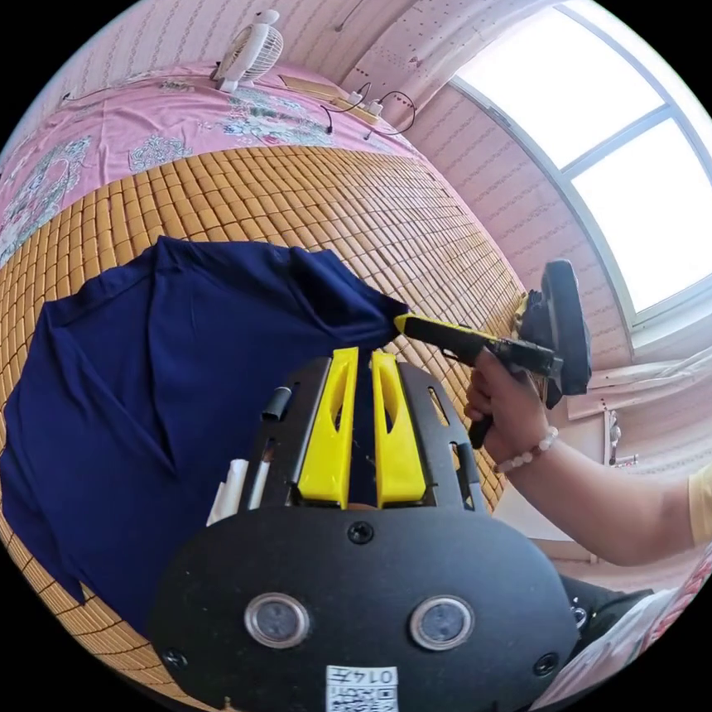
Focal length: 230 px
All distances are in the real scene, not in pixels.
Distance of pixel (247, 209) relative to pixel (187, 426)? approx. 319 millimetres
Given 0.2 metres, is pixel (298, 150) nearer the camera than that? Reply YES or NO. NO
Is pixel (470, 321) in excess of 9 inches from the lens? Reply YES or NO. YES
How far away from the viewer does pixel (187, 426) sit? approx. 196 millimetres
